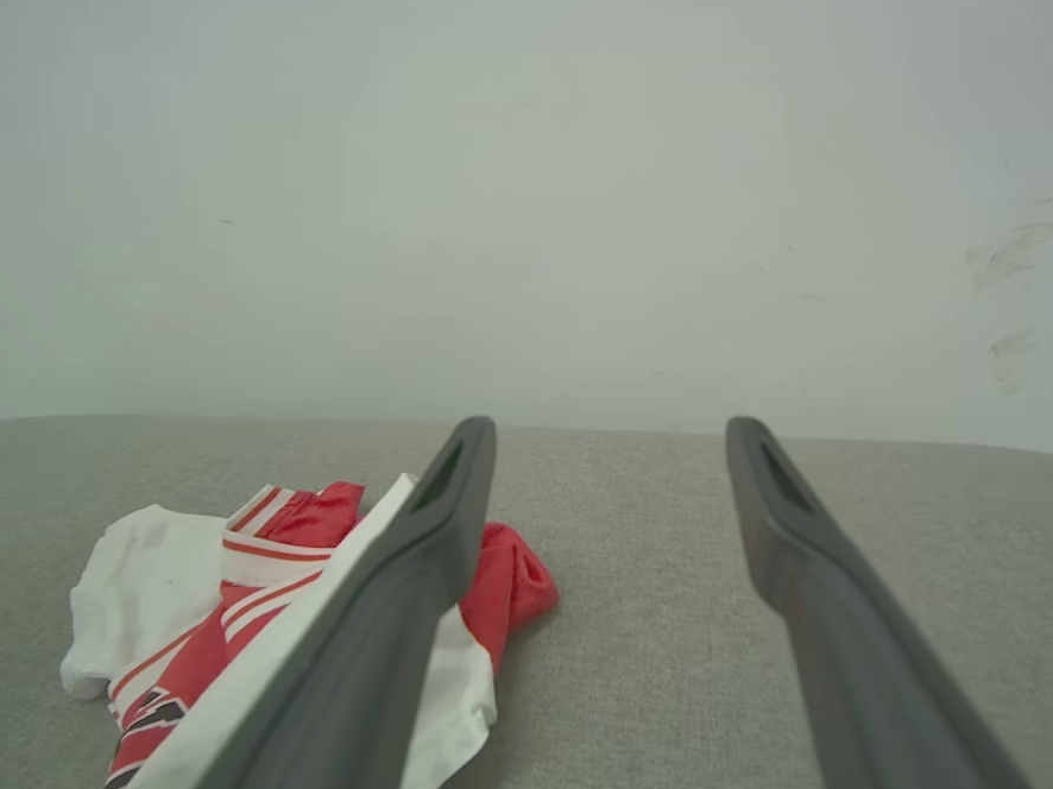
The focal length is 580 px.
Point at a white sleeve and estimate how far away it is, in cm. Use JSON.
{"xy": [145, 592], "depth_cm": 28.8}
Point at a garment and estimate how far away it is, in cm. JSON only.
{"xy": [182, 648], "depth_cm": 24.6}
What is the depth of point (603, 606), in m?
0.291
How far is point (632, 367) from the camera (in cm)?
66.6
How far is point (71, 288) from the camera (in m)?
0.722
